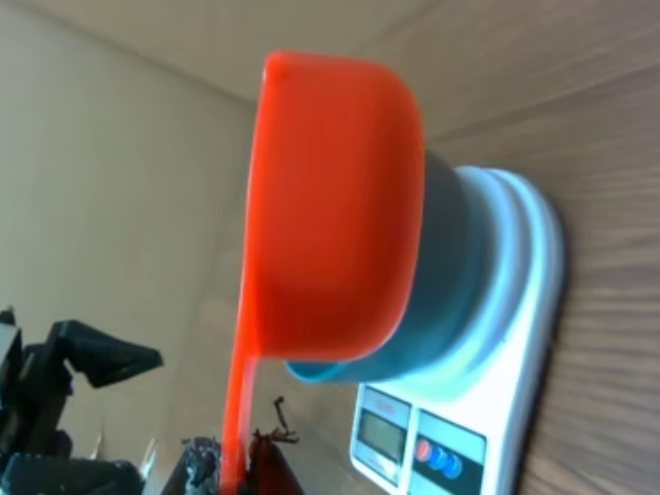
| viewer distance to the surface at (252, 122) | 107.8 cm |
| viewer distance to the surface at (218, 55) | 88.0 cm |
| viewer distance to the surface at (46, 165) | 94.5 cm |
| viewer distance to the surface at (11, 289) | 94.7 cm |
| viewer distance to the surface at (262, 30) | 76.7 cm |
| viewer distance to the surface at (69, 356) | 42.2 cm |
